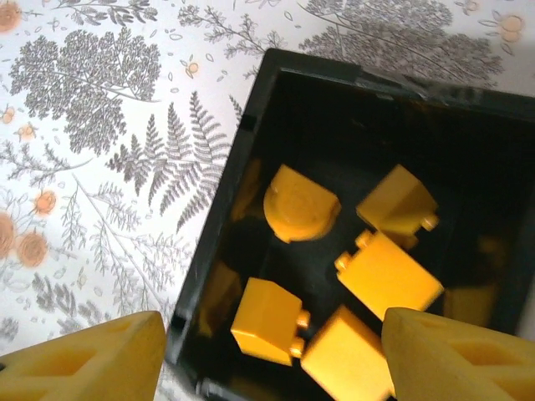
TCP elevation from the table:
111 millimetres
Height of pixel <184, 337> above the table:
78 millimetres
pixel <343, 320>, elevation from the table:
33 millimetres
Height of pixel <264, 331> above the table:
40 millimetres
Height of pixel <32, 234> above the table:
0 millimetres
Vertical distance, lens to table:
205 millimetres
